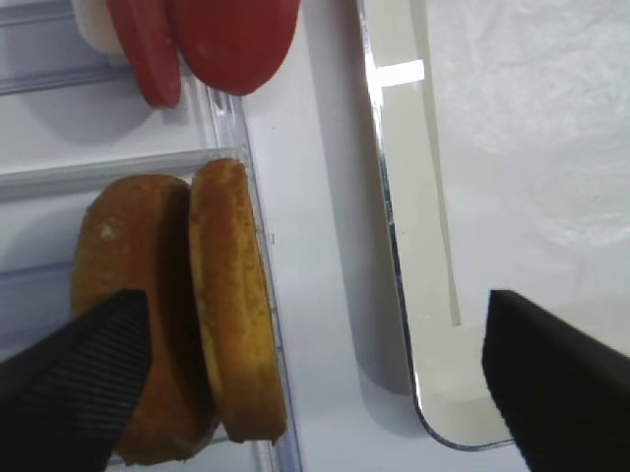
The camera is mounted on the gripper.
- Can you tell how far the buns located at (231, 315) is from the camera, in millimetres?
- About 119 mm
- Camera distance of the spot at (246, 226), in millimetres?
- About 128 mm
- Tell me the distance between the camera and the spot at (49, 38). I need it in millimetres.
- About 211 mm
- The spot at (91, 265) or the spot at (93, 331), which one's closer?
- The spot at (93, 331)
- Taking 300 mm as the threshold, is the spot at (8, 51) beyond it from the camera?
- No
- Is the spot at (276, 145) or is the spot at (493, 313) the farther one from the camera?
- The spot at (276, 145)
